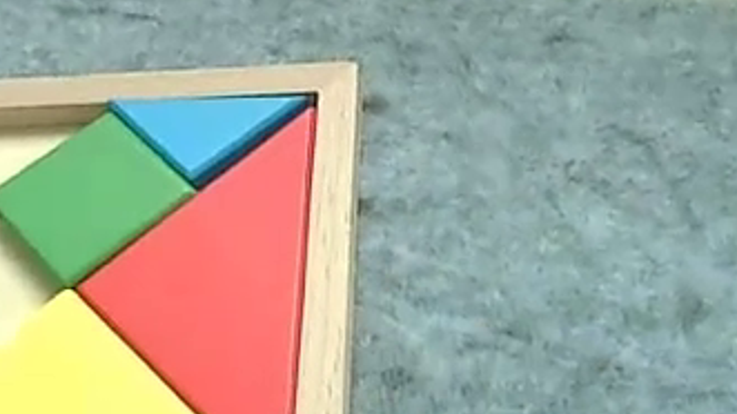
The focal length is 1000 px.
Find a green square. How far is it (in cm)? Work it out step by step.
Pixel: (99, 192)
Edges: (25, 244), (151, 148)
Size in pixels = √((151 − 25)² + (244 − 148)²) = 158 px
Physical size ≈ 3.5 cm
Depth = focal length × physical size / size in pixels = 1000 × 3.5 / 158 = 22.2 cm
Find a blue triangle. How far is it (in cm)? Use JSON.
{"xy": [197, 136], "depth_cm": 23.4}
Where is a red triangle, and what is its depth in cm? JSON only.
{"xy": [203, 294], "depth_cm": 21.2}
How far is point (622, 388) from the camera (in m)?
0.206
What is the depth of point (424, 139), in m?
0.243
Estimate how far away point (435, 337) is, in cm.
21.4
